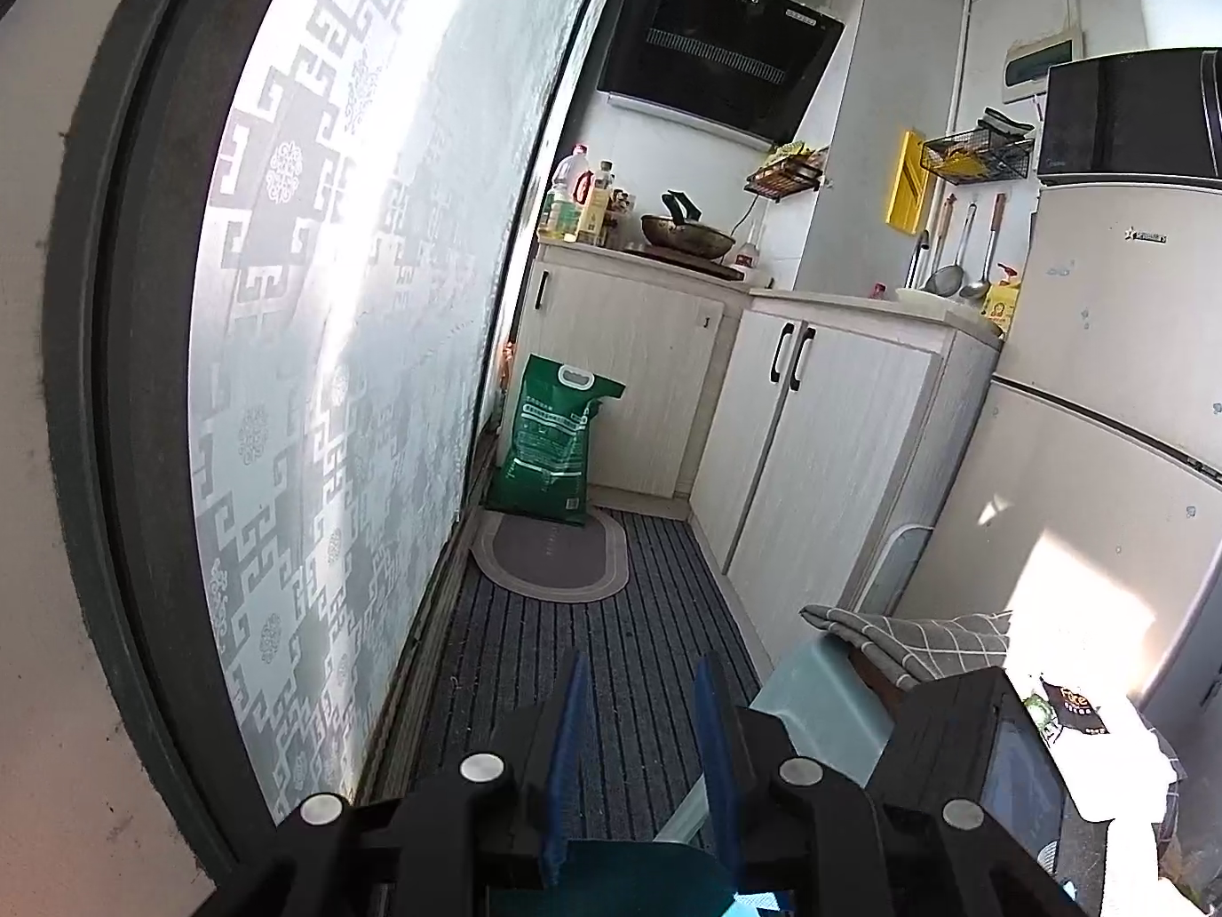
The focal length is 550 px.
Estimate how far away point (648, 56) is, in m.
1.35
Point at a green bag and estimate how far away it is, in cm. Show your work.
Pixel: (540, 478)
Edge pixels: (534, 516), (577, 369)
Size in pixels = √((577 - 534)² + (516 - 369)²) = 153 px
True size ≈ 41.0 cm
Distance from the camera = focal length × true size / size in pixels = 550 × 41.0 / 153 = 147.4 cm
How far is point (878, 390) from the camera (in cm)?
75.2
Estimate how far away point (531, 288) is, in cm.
131.3
